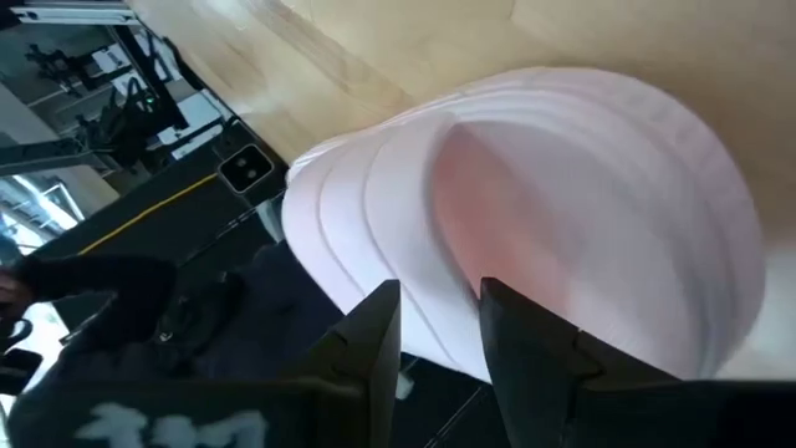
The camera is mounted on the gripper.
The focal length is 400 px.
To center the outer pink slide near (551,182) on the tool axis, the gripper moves 0.028 meters to the right and 0.030 meters up.
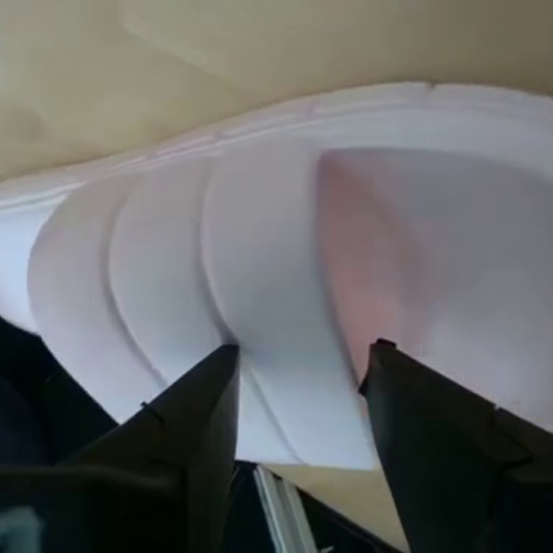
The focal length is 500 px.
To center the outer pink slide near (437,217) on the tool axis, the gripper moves 0.028 meters to the right and 0.031 meters up.
